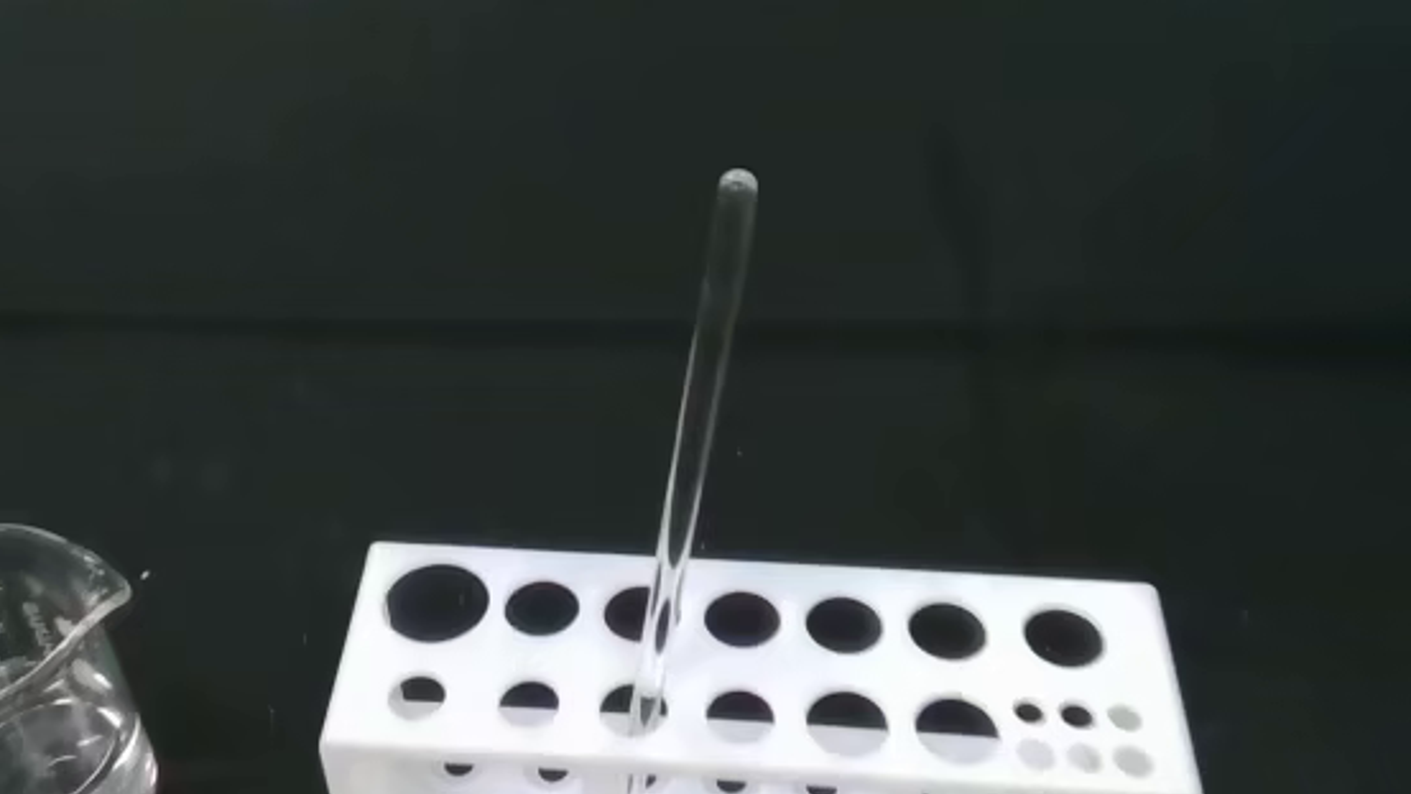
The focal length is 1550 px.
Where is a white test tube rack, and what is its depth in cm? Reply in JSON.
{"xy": [761, 767], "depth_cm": 40.3}
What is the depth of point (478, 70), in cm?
81.2
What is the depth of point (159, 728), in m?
0.522
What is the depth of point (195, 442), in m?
0.620
